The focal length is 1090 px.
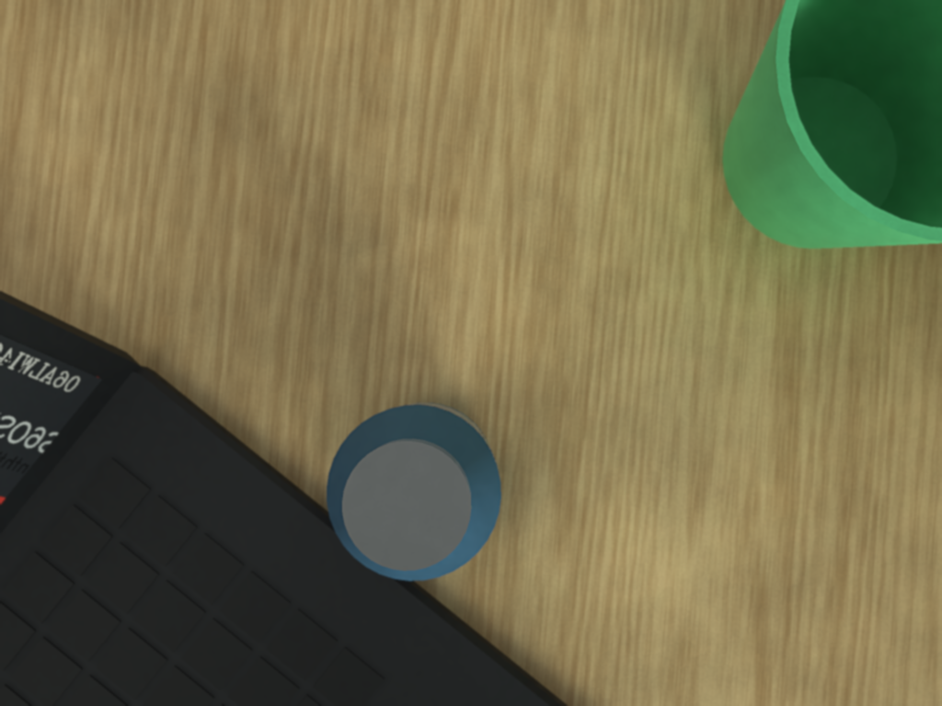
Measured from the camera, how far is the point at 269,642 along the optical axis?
1.126ft

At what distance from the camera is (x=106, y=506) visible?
0.344m

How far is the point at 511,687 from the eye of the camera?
1.124ft

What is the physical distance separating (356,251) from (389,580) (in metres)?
0.107

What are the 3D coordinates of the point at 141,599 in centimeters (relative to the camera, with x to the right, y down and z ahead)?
(-10.4, 7.8, 34.3)

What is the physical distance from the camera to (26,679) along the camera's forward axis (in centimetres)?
34.2

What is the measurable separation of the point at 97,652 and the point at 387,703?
0.093 m

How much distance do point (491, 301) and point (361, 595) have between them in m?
0.103

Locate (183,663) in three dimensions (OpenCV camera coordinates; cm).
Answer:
(-9.1, 9.8, 34.3)

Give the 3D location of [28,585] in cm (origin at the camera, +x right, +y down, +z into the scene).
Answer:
(-13.9, 7.3, 34.3)

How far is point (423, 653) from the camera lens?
34.3 centimetres

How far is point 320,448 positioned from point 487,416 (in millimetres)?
56

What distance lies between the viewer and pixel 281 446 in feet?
1.172

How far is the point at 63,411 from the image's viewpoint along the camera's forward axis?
333 mm

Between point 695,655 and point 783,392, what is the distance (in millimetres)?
91

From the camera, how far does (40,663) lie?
34.2 centimetres

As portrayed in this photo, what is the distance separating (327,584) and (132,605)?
62 millimetres

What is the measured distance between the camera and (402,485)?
9.95 inches
